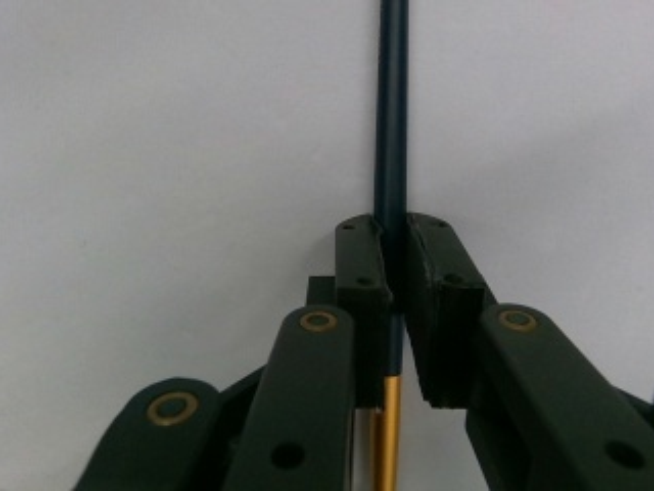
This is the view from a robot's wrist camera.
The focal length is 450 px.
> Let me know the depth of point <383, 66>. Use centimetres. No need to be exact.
10 cm
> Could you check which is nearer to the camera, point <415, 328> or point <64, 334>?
point <415, 328>
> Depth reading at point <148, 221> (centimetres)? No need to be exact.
11 cm
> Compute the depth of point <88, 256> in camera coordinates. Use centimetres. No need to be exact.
11 cm
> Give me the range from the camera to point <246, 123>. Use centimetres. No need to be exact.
10 cm
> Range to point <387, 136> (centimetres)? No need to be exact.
10 cm
